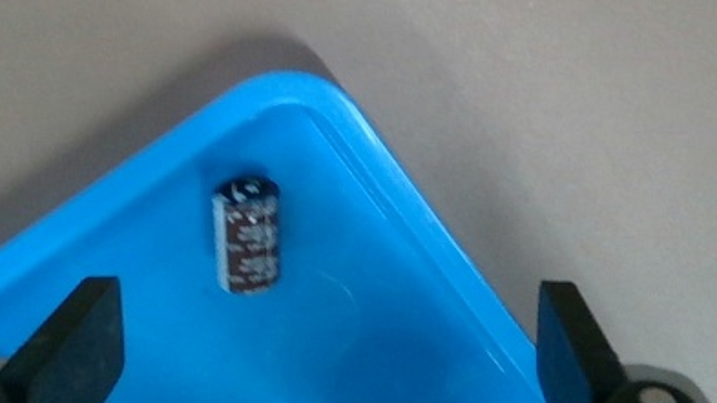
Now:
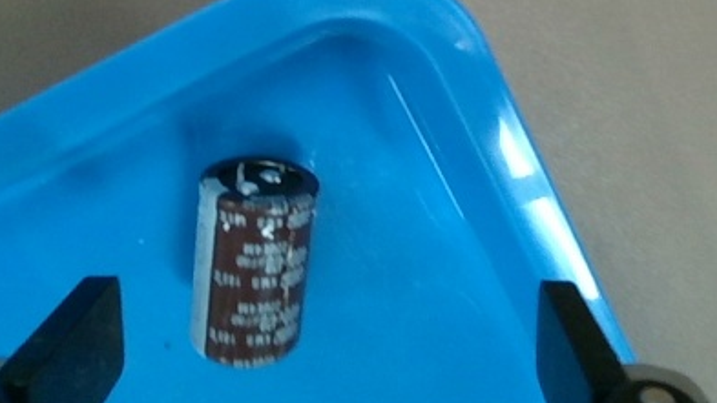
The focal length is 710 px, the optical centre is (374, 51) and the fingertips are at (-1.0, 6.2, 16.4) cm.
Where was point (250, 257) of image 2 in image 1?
[245, 234]
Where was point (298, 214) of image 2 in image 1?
[268, 207]
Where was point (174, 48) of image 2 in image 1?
[190, 135]
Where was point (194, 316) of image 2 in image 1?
[218, 270]
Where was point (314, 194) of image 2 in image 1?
[277, 195]
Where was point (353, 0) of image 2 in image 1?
[282, 93]
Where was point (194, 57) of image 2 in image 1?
[202, 137]
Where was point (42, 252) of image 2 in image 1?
[127, 248]
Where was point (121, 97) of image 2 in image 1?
[166, 163]
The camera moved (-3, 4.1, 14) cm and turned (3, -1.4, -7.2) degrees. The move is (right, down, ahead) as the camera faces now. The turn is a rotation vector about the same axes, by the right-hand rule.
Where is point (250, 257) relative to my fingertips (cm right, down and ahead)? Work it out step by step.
Match in image 1: (245, 234)
Lens distortion: small, but the shift is too small to rely on once the turn is undone
Depth ≈ 16.9 cm
Right of the camera = (x − centre x) × depth ÷ focal length = (250 − 374) × 16.9 ÷ 710 = -3.0 cm
Down from the camera = (y − centre y) × depth ÷ focal length = (257 − 51) × 16.9 ÷ 710 = 4.9 cm
Offset = (right, down, depth) − fingertips = (-3.0, 4.9, 16.9) − (-1.0, 6.2, 16.4) = (-2.0, -1.3, 0.5) cm
Between the fingers? maybe
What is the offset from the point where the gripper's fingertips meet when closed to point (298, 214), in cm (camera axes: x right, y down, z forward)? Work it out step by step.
Match in image 1: (268, 207)
Lens distortion: small
Corrected for the turn = (268, 207) rotated by (-3, 1.4, 7.2) degrees = (263, 232)
Parallax in x = 263 − 298 = -35 px
Pixels from centre = 263 − 374 = -111 px
Depth = (focal length × move right − pixels from centre × move ahead) ÷ parallax = (710 × (-3) − (-111) × 14) ÷ (-35) = (-2130 − (-1554)) ÷ (-35) = -576 ÷ (-35) = 16.5 cm
Right of the camera = (x − centre x) × depth ÷ focal length = (298 − 374) × 16.5 ÷ 710 = -1.8 cm
Down from the camera = (y − centre y) × depth ÷ focal length = (214 − 51) × 16.5 ÷ 710 = 3.8 cm
Offset = (right, down, depth) − fingertips = (-1.8, 3.8, 16.5) − (-1.0, 6.2, 16.4) = (-0.8, -2.4, 0.1) cm
Between the fingers? no
